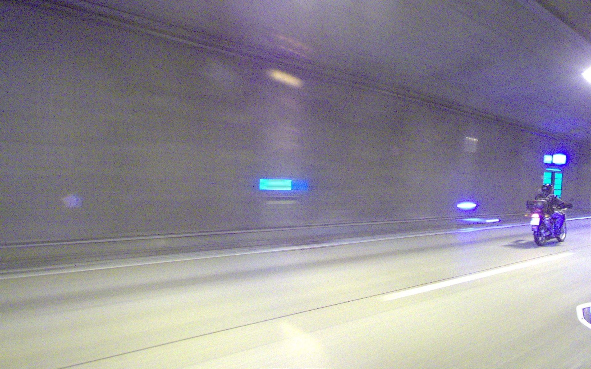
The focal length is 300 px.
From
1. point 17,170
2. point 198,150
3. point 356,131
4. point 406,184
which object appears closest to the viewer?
point 17,170

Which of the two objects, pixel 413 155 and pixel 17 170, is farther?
pixel 413 155

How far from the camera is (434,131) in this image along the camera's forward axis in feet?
43.0

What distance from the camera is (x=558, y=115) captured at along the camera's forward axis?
16035mm

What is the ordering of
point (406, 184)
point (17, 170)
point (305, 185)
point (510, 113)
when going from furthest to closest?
point (510, 113) → point (406, 184) → point (305, 185) → point (17, 170)

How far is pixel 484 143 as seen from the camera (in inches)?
605

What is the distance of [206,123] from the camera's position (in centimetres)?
793

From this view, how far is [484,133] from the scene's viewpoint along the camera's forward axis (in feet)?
49.9

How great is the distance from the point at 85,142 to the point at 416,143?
11195 mm

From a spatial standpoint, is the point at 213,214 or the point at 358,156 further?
the point at 358,156

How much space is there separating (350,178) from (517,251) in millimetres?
5100

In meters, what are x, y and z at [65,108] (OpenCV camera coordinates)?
(-4.88, -1.58, 6.36)

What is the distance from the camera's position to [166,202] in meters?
7.52

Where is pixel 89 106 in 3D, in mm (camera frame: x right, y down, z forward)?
(-4505, -1666, 6552)

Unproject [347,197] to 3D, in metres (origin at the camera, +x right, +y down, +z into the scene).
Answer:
(1.77, 0.37, 10.65)

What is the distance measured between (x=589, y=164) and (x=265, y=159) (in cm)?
2934

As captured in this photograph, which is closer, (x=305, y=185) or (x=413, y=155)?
(x=305, y=185)

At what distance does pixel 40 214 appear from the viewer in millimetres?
6246

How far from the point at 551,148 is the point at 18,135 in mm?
26398

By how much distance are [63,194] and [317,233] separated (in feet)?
20.3

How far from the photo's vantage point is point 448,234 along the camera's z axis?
32.3ft

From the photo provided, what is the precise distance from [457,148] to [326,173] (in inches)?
304

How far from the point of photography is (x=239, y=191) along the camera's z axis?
27.9 feet
